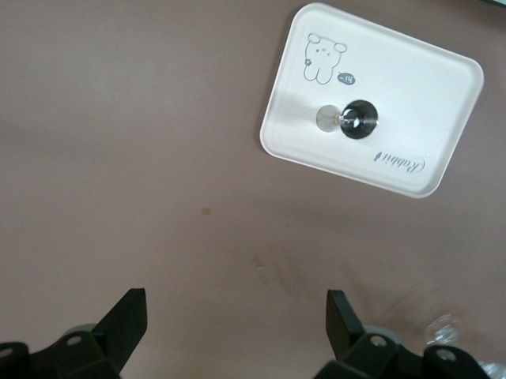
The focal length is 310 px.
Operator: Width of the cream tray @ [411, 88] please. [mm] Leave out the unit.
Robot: 226
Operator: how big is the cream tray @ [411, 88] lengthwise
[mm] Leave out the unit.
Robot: 317
